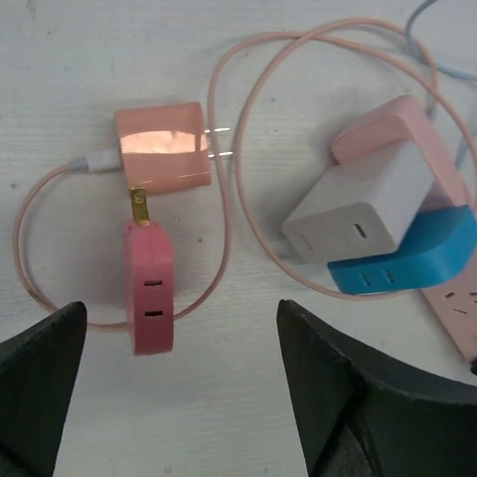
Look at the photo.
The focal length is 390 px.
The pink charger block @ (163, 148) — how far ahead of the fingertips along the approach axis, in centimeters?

7.5 cm.

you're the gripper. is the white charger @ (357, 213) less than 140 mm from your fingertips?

Yes.

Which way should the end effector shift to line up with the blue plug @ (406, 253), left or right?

Right.

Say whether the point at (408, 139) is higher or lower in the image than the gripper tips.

Higher.

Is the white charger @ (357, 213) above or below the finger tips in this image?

Above.

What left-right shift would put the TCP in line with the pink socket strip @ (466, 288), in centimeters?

Right by 16.5 cm.

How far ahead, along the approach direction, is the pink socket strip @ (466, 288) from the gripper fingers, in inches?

1.9 in.

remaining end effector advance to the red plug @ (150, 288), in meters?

0.008 m.

